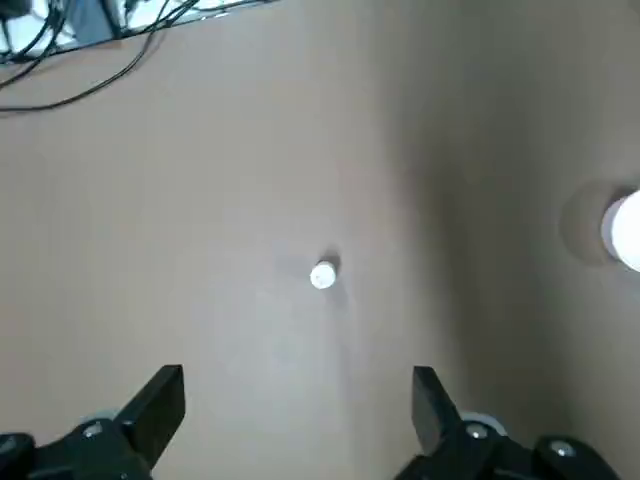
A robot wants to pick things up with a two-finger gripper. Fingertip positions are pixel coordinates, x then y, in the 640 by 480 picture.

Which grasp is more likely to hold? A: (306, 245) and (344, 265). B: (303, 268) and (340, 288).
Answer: B

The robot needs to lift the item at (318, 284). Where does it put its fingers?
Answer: [[307, 266], [340, 281]]

